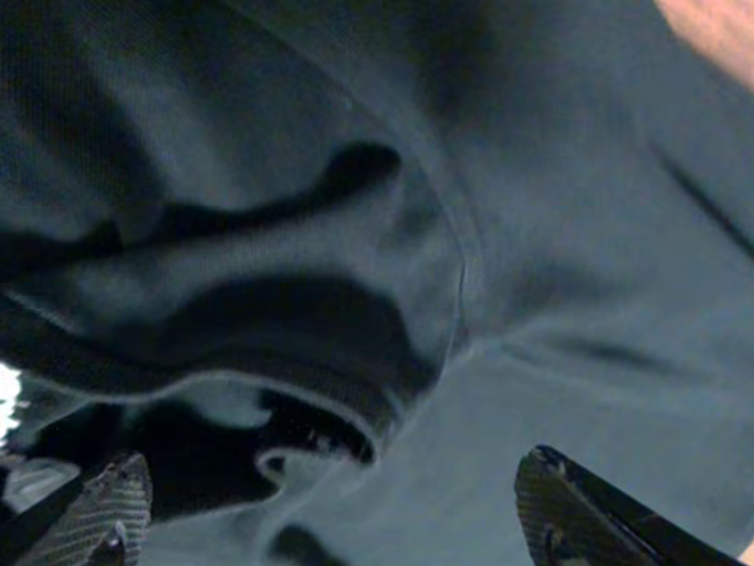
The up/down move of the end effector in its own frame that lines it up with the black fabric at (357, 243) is 16 mm up.
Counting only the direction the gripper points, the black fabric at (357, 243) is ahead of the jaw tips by 76 mm.
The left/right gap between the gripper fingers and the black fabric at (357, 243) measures 7 mm to the right.
